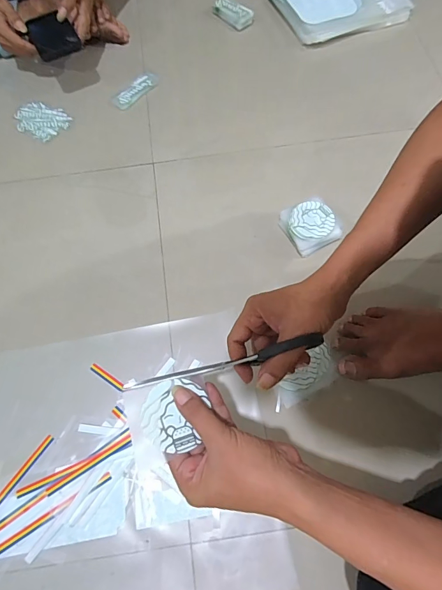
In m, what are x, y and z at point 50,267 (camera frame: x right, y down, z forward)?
(-0.279, -0.046, 0.579)

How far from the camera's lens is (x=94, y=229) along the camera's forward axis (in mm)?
615

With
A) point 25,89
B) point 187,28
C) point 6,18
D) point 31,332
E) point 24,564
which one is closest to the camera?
point 24,564

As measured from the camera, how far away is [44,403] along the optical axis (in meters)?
0.508

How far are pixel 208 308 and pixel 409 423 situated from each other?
0.320 metres

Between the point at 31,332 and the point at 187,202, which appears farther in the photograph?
the point at 187,202

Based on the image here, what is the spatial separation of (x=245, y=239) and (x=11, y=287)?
0.386 m

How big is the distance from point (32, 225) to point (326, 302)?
514 millimetres

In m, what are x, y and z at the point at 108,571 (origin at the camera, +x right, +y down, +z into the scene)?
(-0.138, 0.336, 0.441)

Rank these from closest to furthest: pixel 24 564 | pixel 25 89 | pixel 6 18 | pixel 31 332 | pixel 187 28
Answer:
pixel 24 564, pixel 31 332, pixel 6 18, pixel 25 89, pixel 187 28

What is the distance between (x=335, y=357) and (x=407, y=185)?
10.08 inches

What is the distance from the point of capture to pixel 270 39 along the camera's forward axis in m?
0.758

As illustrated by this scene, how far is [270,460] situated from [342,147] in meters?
0.573

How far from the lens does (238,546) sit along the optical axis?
1.484 feet

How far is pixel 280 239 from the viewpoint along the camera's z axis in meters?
0.599

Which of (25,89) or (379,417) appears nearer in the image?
(379,417)

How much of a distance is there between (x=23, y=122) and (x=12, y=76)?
5.17 inches

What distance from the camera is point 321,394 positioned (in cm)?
50.7

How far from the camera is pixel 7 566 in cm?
44.3

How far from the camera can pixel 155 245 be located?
60.3 centimetres

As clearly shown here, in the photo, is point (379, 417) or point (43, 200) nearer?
point (379, 417)

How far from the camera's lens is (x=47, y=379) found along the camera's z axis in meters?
0.519

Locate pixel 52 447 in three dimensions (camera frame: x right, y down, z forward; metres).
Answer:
(-0.229, 0.206, 0.487)
